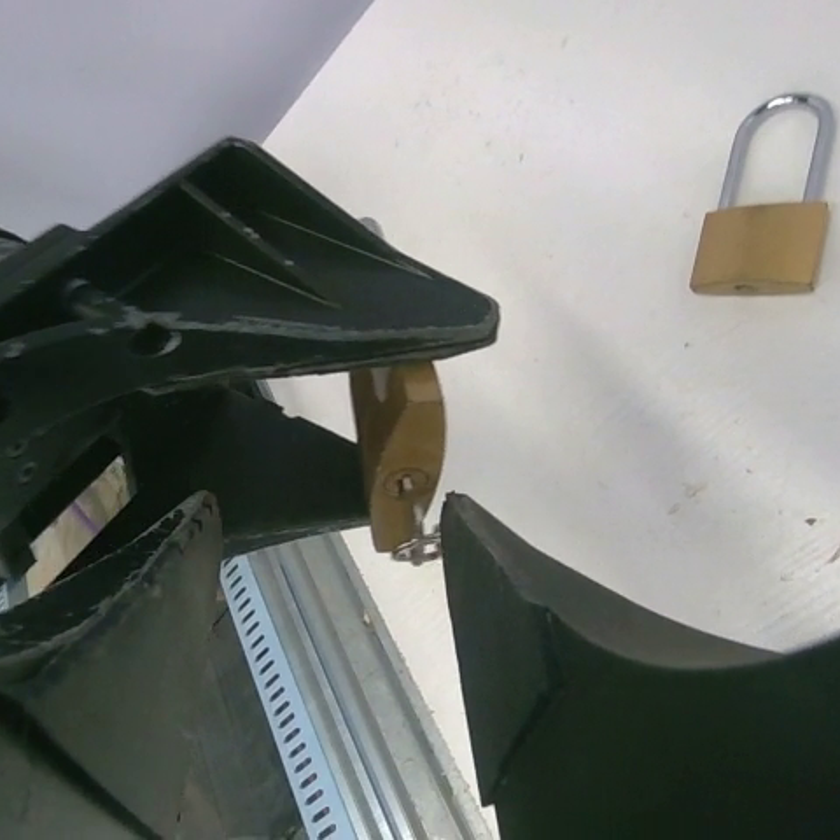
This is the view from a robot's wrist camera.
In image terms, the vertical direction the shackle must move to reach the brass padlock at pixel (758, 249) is down.
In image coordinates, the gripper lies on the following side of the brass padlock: left.
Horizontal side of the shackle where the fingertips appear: left
